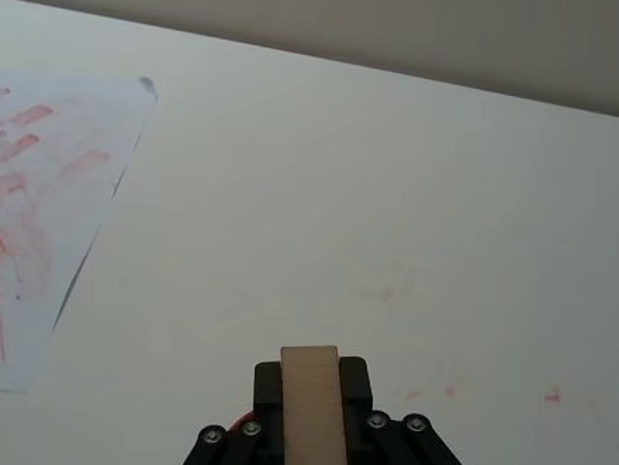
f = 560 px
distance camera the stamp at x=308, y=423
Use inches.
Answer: I'd say 5.8 in.
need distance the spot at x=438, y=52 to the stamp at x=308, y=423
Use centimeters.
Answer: Approximately 32.0 cm.
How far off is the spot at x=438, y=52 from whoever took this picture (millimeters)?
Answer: 396 mm, roughly.
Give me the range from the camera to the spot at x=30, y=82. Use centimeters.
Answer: The depth is 32.6 cm.
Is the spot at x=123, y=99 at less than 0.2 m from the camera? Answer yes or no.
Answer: no
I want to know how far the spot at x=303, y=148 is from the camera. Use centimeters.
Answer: Looks like 31.9 cm.
